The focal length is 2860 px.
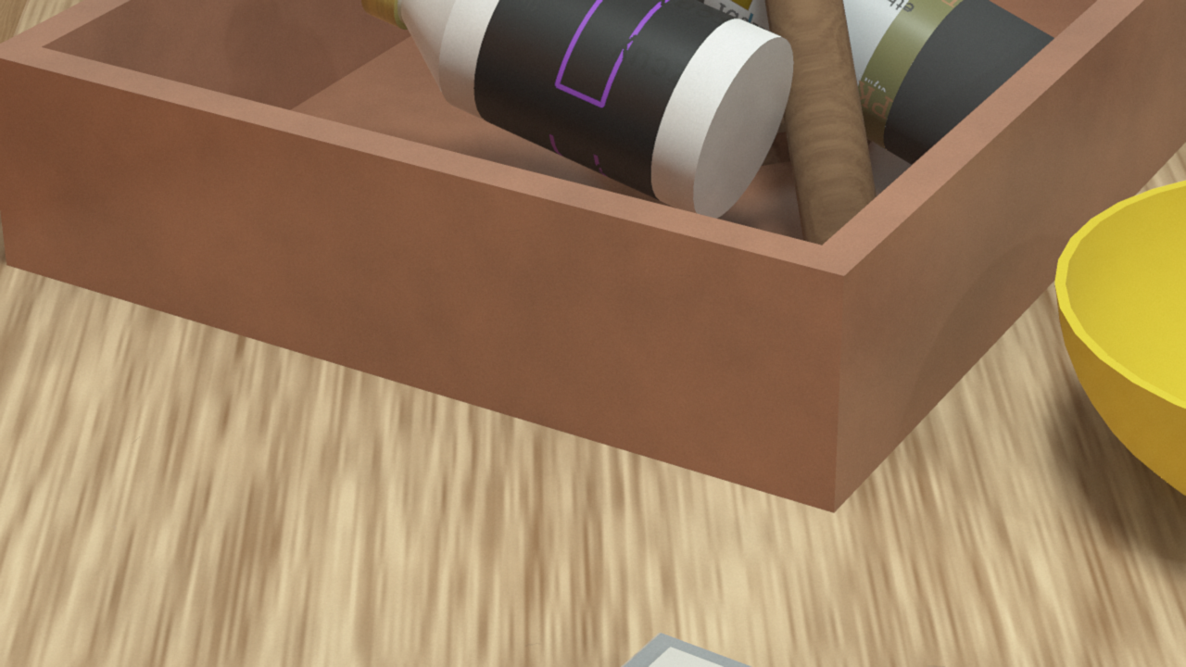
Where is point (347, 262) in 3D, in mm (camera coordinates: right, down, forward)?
(-73, -21, 854)

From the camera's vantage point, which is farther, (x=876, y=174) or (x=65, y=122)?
(x=876, y=174)

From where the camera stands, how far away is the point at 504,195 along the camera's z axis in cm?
81.2

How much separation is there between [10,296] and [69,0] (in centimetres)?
24.9

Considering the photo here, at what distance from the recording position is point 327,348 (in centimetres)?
87.4

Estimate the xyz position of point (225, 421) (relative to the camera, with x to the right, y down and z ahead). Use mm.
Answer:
(-109, 26, 845)

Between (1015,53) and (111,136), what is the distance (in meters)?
0.289

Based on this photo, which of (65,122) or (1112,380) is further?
(65,122)

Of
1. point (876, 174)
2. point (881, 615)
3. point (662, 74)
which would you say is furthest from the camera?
point (876, 174)

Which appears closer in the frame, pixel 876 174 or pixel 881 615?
pixel 881 615

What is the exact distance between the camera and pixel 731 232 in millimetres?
786

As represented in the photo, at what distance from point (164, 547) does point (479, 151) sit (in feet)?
0.850

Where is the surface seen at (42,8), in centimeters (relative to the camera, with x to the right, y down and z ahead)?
(-21.6, -12.8, 112.3)

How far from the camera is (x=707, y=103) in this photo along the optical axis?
0.858 m

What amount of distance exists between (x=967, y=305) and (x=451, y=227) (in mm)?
157

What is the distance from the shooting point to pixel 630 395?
819mm

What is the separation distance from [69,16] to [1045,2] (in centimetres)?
39.7

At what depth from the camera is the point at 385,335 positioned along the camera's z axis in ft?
2.817

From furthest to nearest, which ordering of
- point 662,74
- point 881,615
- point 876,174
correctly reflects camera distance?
point 876,174
point 662,74
point 881,615

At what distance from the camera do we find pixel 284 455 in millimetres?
828

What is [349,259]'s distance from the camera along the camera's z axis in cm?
85.3

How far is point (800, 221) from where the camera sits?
95.1cm

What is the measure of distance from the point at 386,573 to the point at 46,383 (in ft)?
0.495
